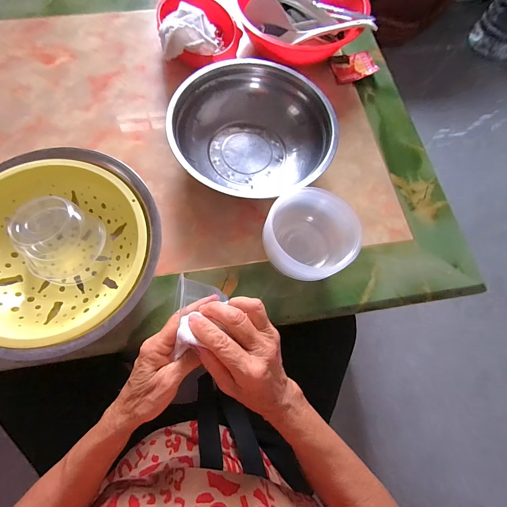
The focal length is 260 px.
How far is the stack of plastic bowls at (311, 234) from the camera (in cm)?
36.2
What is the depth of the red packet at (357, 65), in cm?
52.5
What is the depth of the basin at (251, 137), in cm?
42.5
